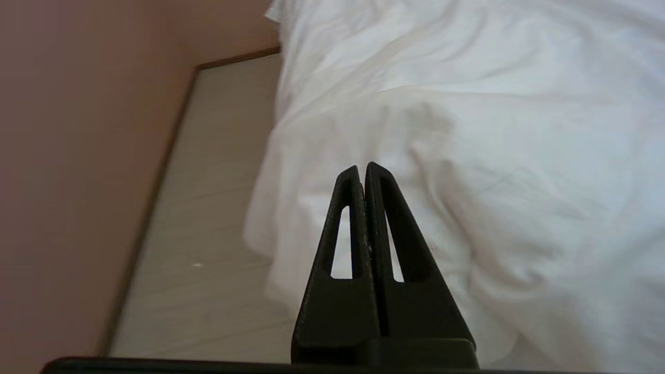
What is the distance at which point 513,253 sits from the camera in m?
0.23

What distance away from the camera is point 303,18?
0.75 metres

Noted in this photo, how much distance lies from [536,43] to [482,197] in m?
0.27

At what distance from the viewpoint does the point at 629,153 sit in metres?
0.23

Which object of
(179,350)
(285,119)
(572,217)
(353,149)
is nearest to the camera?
(572,217)

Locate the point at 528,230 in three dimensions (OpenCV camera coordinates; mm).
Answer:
(131, 26, 228)

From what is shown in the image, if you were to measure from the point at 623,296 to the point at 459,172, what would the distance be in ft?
0.40

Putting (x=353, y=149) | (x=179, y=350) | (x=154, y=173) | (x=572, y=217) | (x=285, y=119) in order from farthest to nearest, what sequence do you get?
(x=154, y=173)
(x=179, y=350)
(x=285, y=119)
(x=353, y=149)
(x=572, y=217)

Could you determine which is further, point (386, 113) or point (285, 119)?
point (285, 119)

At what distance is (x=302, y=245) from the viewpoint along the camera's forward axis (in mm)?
336

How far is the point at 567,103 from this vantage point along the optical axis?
27.5 cm

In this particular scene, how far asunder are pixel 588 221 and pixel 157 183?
127.8 cm

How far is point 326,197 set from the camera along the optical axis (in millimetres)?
326

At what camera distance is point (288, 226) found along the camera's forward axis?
35.4 cm

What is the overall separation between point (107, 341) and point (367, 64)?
3.137 ft

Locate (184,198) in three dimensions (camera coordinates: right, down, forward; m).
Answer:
(-0.518, 0.021, 1.165)

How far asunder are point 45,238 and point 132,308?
29.2cm

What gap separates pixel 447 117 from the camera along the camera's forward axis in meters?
0.26

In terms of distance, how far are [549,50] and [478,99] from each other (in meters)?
0.19

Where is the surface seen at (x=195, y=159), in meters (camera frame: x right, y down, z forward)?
(-0.532, -0.126, 1.290)

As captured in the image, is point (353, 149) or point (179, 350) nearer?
point (353, 149)

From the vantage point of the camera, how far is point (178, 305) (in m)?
0.91

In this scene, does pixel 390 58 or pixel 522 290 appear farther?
pixel 390 58
